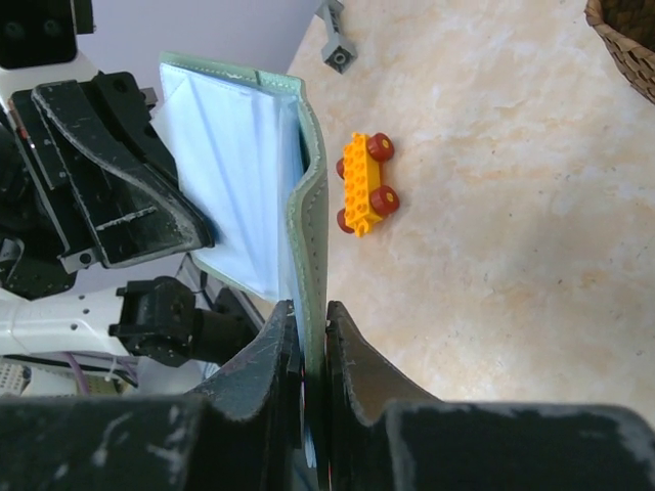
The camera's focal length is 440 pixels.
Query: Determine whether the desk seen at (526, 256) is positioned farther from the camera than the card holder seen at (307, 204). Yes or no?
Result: Yes
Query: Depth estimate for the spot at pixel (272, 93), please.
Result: The camera is 140 mm from the spot at pixel (272, 93).
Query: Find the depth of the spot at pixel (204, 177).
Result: Depth: 183 mm.
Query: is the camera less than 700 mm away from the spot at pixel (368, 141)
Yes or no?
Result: Yes
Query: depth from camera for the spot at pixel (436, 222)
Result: It's roughly 381 mm from the lens.
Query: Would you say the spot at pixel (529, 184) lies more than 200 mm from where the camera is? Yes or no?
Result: Yes
